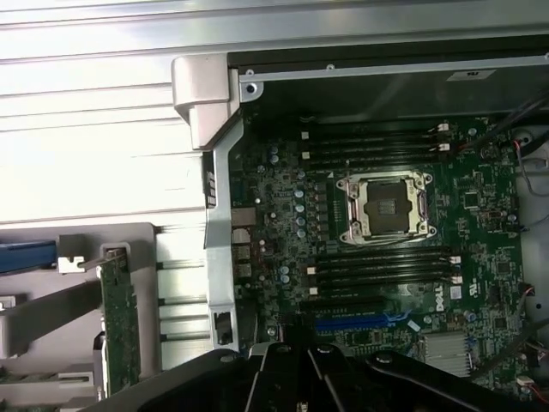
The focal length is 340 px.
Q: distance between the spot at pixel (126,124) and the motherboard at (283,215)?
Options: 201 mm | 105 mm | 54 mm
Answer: 201 mm
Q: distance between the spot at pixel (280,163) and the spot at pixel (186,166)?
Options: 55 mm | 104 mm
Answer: 104 mm
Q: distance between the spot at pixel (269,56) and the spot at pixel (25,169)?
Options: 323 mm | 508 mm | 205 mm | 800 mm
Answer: 323 mm
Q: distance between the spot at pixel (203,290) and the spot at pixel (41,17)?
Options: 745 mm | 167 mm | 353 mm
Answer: 353 mm
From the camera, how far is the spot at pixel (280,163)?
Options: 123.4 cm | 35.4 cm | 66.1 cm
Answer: 35.4 cm
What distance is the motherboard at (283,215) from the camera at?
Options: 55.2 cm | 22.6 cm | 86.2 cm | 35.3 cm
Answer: 35.3 cm
